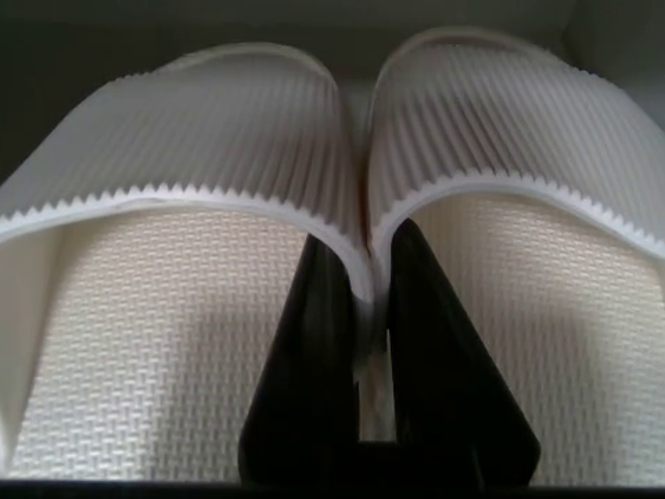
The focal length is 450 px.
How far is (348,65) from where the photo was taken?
25.9 centimetres

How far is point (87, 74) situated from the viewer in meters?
0.264

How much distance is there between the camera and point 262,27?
247mm

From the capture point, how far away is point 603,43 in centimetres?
25.8

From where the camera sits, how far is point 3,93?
25.8 cm

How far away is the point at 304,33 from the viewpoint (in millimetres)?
249

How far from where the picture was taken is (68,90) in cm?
26.8

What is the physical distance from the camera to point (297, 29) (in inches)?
9.74
